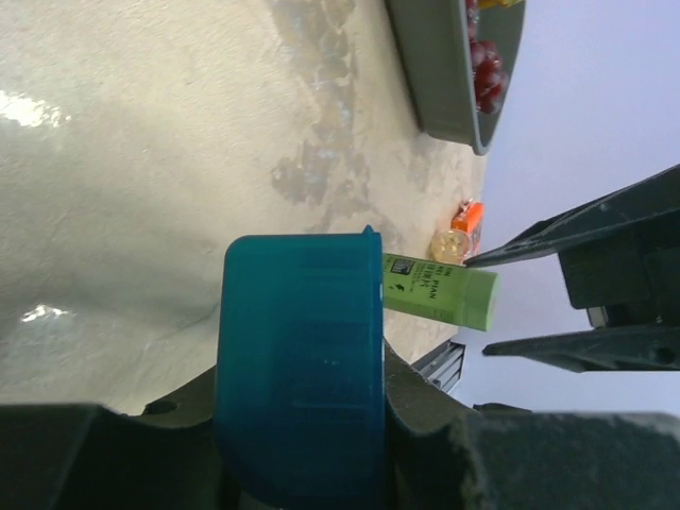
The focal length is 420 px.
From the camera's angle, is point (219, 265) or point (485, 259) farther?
point (485, 259)

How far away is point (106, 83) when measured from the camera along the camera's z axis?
0.143 meters

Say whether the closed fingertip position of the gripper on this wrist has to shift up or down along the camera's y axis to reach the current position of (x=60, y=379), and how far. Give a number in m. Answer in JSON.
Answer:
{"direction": "down", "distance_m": 0.019}

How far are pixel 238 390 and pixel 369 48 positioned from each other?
0.296m

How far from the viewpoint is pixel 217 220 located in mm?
200

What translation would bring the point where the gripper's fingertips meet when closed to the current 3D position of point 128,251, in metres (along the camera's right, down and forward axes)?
(-0.078, -0.027, 0.013)

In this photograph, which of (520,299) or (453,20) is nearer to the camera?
(453,20)

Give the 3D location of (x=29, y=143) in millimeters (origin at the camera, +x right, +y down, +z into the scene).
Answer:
(-98, -35, 126)

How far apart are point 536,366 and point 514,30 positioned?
568 millimetres

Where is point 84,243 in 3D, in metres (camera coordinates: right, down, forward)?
(-0.093, -0.005, 0.146)

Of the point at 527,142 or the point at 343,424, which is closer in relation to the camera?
the point at 343,424

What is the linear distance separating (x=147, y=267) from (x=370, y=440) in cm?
13.6

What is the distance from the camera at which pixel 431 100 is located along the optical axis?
36.8 centimetres

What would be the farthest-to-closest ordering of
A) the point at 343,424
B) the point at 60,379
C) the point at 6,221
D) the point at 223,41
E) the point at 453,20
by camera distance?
the point at 453,20 > the point at 223,41 > the point at 60,379 > the point at 6,221 > the point at 343,424

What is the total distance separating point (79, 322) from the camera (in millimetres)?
148

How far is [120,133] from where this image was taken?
5.93 inches

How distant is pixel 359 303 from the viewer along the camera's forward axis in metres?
0.072

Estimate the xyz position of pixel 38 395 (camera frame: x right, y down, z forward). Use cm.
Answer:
(-10.6, 4.7, 14.0)

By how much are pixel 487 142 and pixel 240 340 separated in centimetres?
41.5

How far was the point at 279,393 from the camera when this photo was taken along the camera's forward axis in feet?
0.227

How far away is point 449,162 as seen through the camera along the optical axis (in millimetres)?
539

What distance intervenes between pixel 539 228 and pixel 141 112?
0.230 meters

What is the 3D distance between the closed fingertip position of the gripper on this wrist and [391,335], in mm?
311

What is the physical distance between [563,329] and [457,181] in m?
0.369

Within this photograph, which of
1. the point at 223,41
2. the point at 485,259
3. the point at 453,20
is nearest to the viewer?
the point at 223,41

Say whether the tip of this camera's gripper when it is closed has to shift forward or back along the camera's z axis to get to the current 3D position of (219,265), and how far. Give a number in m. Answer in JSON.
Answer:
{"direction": "forward", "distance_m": 0.058}

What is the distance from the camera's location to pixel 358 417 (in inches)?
2.69
